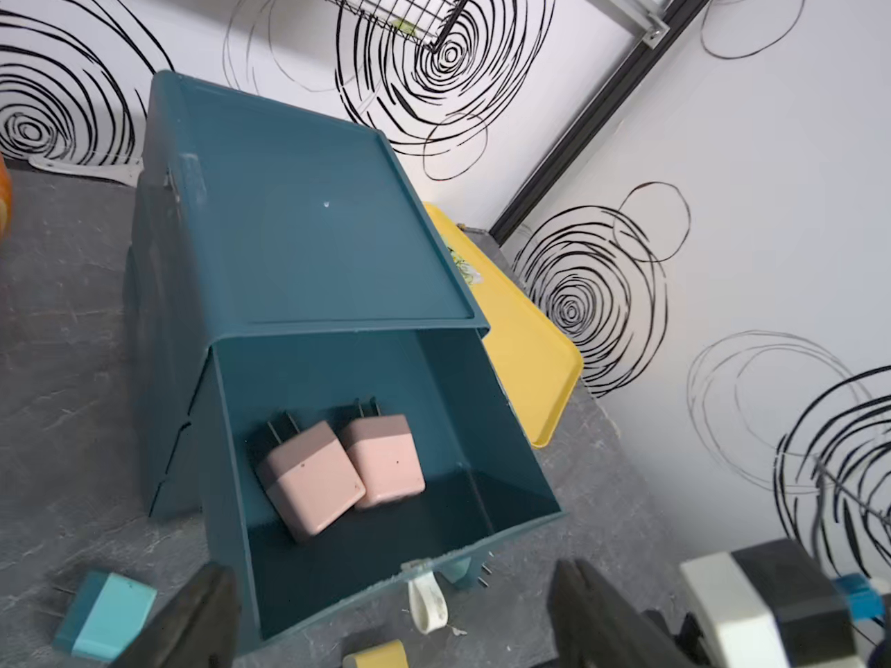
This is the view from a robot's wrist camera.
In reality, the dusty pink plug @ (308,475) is 4 cm wide.
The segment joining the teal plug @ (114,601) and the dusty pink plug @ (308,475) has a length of 17 cm.
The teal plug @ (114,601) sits 29 cm from the camera.
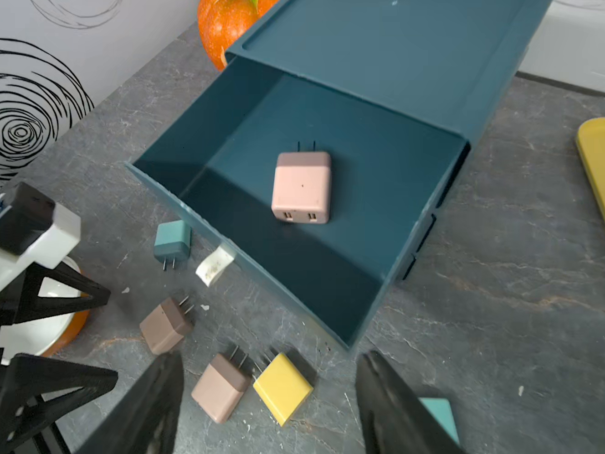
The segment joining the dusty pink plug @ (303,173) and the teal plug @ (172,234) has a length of 25 cm.
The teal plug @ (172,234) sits 41 cm from the camera.
